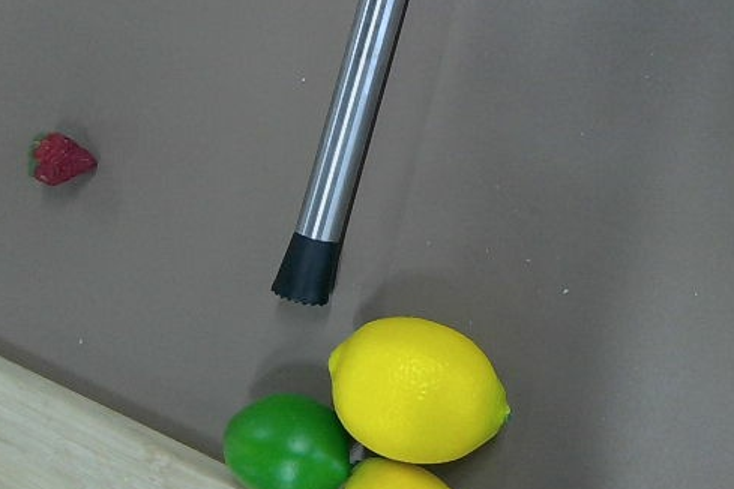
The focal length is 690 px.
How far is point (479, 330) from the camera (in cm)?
37.4
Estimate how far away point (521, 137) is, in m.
0.374
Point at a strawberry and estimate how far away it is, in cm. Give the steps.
Position in the image: (56, 158)
Edges: (48, 133), (68, 178)
Size in pixels = √((68 - 48)² + (178 - 133)²) = 49 px
True size ≈ 3.0 cm
Depth = focal length · true size / size in pixels = 690 · 3.0 / 49 = 42.2 cm
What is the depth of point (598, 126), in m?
0.365
